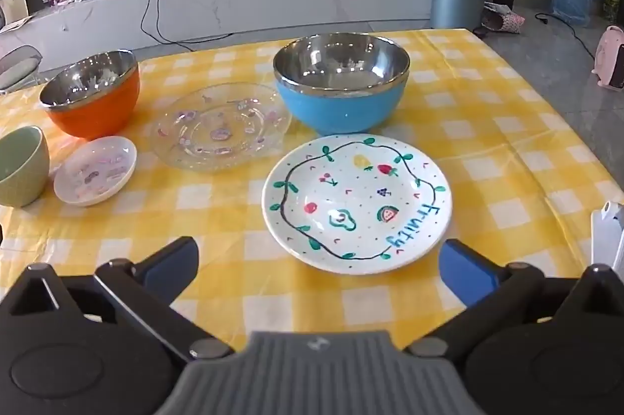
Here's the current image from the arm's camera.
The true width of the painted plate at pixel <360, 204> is 14.3 cm.
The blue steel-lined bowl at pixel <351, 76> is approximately 11.2 cm in width.
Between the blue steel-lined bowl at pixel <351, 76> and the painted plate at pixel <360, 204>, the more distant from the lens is the blue steel-lined bowl.
